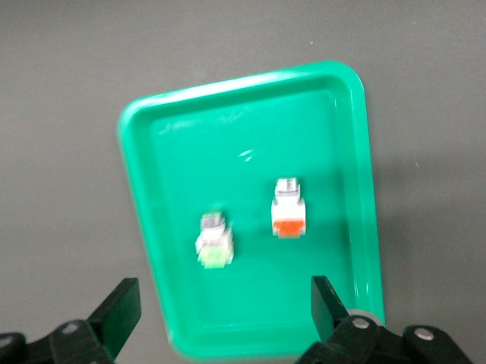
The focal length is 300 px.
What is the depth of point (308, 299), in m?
0.372
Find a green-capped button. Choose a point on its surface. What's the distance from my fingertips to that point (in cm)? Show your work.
Where the fingertips would meet: pixel (226, 296), depth ≈ 16.4 cm
Green-capped button: pixel (213, 243), depth ≈ 34.2 cm
Forward = object depth - fingertip depth = 34.2 - 16.4 = 17.8 cm
Right of the fingertips ≈ -2.6 cm
Down from the fingertips ≈ 0.6 cm
Total distance = √(forward² + right² + down²) = √(17.8² + (-2.6)² + 0.6²) = 18.0 cm
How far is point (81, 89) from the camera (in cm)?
35.2
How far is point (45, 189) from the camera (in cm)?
38.6
